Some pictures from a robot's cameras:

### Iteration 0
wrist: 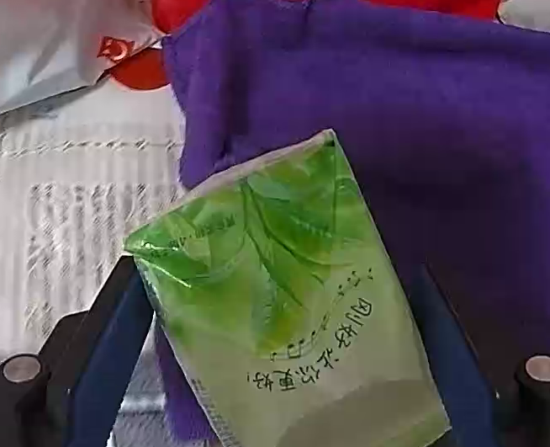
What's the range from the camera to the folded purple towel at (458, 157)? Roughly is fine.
~278 millimetres.
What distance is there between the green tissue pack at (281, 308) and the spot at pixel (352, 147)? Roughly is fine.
~180 millimetres.
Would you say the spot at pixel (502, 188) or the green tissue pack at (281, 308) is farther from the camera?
The spot at pixel (502, 188).
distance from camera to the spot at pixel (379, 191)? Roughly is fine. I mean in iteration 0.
~256 millimetres.
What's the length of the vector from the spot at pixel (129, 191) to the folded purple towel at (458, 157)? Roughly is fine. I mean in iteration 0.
~180 millimetres.

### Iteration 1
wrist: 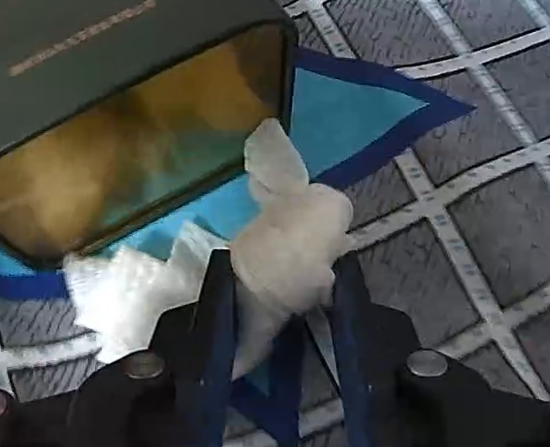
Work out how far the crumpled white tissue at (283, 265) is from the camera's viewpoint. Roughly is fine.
~111 millimetres.

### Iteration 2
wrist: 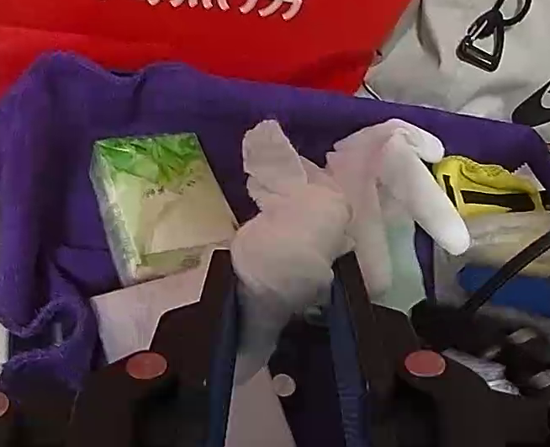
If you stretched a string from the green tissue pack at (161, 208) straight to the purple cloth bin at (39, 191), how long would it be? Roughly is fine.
~53 millimetres.
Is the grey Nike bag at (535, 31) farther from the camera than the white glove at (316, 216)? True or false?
True.
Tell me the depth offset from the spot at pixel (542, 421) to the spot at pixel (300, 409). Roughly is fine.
~145 millimetres.
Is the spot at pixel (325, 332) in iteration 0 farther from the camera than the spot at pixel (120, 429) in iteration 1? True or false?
True.

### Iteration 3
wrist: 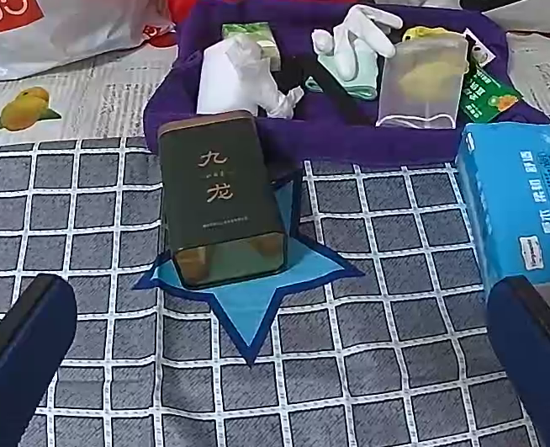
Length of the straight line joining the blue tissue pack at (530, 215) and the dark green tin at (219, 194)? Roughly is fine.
~229 millimetres.
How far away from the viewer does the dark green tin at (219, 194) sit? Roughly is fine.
~365 millimetres.
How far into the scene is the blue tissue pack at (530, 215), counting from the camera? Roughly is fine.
~352 millimetres.
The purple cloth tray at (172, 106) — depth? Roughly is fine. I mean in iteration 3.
~442 millimetres.
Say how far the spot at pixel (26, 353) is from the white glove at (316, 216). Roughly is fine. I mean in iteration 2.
~103 millimetres.
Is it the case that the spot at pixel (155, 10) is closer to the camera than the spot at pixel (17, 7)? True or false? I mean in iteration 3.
False.
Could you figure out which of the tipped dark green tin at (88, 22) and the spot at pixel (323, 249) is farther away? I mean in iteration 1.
The spot at pixel (323, 249).
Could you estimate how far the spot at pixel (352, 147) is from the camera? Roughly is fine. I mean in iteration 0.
~270 millimetres.
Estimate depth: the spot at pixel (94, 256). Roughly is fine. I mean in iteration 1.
~133 millimetres.
